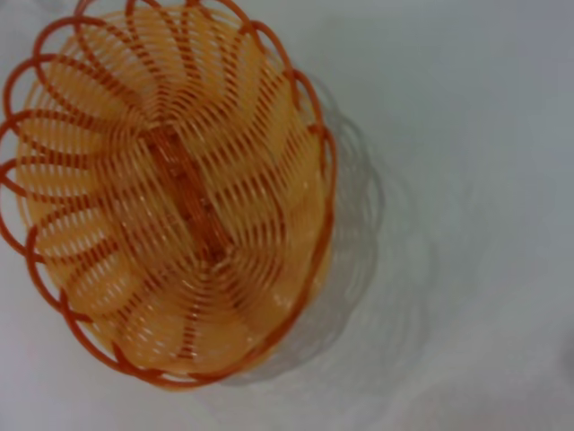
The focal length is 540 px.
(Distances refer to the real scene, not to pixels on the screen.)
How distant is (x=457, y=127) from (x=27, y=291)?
22.6 centimetres

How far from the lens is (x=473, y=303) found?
234mm

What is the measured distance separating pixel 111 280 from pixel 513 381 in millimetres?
172

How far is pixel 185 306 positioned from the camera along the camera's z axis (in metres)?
0.233

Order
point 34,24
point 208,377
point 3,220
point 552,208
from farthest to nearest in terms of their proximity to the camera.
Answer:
1. point 34,24
2. point 3,220
3. point 552,208
4. point 208,377

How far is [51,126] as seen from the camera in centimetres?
25.2

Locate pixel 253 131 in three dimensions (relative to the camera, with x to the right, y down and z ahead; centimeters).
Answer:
(-1.8, -3.9, 24.9)

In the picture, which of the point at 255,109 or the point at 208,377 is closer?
the point at 208,377

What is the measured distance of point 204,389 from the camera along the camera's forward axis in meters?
0.245

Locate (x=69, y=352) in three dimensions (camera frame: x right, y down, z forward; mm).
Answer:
(-106, 64, 261)

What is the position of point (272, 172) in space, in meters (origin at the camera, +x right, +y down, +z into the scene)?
(-0.009, -0.020, 0.243)

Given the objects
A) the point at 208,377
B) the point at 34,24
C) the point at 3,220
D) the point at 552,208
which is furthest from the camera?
the point at 34,24

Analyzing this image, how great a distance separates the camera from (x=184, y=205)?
0.248 meters

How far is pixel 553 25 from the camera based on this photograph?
0.867ft

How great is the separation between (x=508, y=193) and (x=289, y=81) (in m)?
0.110

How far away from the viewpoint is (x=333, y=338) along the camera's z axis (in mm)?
241

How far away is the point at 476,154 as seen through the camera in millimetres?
253

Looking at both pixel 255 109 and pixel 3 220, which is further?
pixel 3 220

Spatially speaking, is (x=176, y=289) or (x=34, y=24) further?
(x=34, y=24)

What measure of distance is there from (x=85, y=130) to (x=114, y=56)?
0.039 meters

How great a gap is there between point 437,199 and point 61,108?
18.0 centimetres

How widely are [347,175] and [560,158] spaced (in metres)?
0.095

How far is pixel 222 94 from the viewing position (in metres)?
0.258
